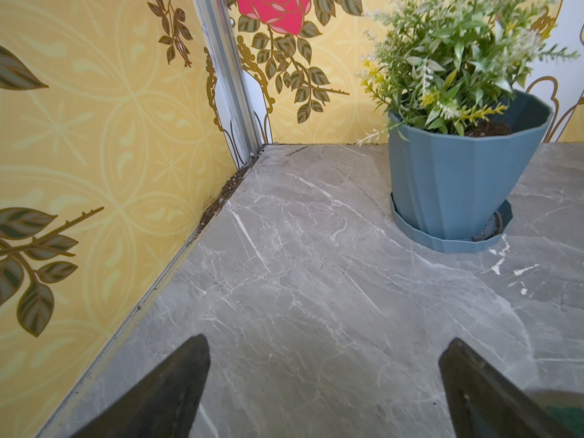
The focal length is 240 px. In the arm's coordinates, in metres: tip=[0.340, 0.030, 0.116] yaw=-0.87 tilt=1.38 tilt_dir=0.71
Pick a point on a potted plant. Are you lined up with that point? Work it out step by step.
Potted plant: pixel (457, 181)
Where the gripper would land if it went straight down: (336, 433)
Offset right in the picture ~ 0.116 m
Offset up in the picture ~ 0.136 m
Picture right, in the arm's axes = (cos(yaw), sin(yaw)) = (cos(-0.87), sin(-0.87)) = (0.645, -0.764)
Picture up, in the arm's axes = (-sin(yaw), cos(yaw)) = (0.764, 0.645)
Move = offset right * picture right + offset up * picture up = 0.116 * (0.645, -0.764) + 0.136 * (0.764, 0.645) = (0.179, -0.001) m
Goal = tip + move = (0.340, 0.030) + (0.179, -0.001) = (0.519, 0.029) m
Distance to move = sqrt(0.179**2 + (-0.001)**2) = 0.179 m
Lined up (within 0.02 m)? 0.179 >= 0.02, so no
